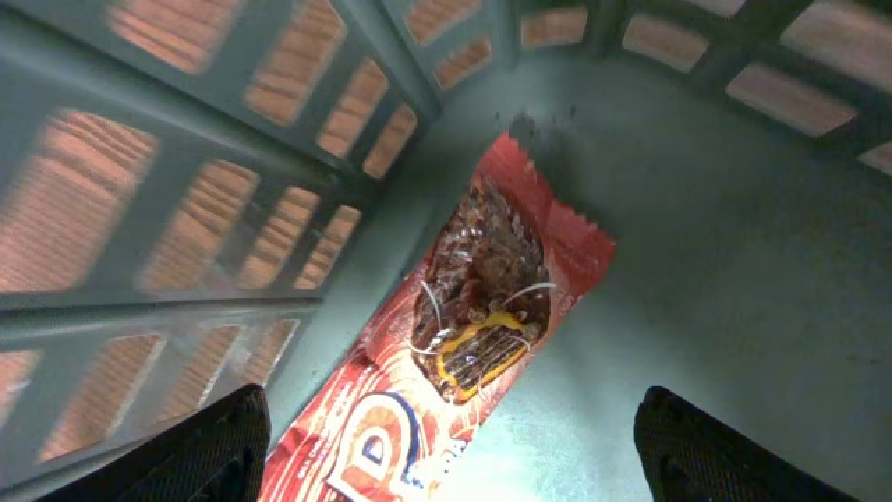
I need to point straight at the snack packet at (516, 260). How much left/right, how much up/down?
Needs 0.020 m right and 0.015 m up to point at the snack packet.
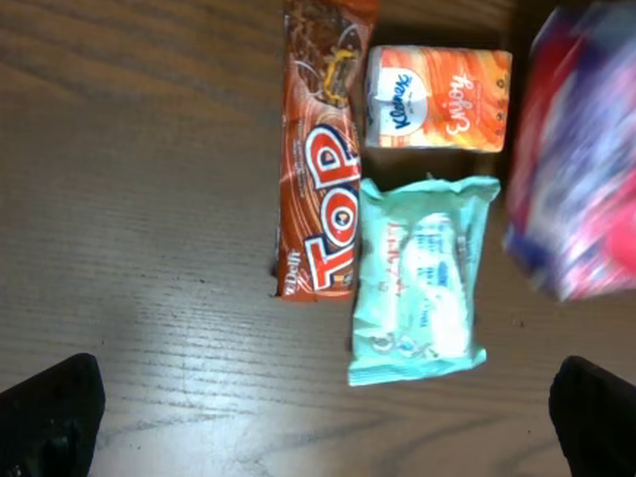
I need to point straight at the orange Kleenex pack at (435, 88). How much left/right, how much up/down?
Needs 0.058 m right and 0.024 m up to point at the orange Kleenex pack at (435, 88).
